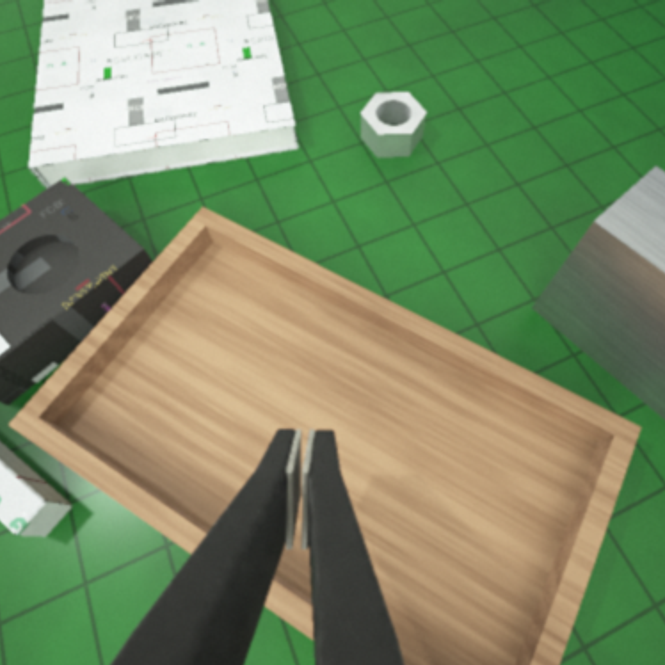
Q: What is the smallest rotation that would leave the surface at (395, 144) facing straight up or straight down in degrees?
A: 90
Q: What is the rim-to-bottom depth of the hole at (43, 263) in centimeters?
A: 0.6
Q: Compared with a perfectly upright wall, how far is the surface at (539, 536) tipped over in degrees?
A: 90
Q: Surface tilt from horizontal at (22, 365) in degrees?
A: 90
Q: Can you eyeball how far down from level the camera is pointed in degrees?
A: 65
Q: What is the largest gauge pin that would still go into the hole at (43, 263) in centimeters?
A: 3.2
